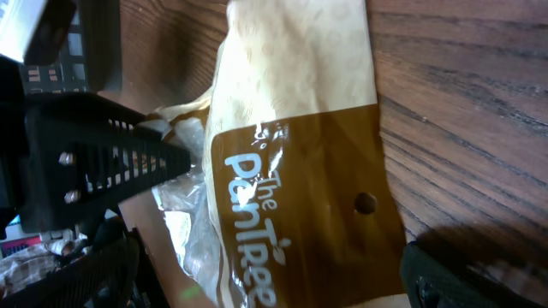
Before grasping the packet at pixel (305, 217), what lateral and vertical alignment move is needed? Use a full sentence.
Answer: Depth aside, aligning with the packet at pixel (305, 217) needs a move of 0.5 in to the right and 0.3 in up.
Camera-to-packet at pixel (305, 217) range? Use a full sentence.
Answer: The distance between the lens and the packet at pixel (305, 217) is 4.0 in.
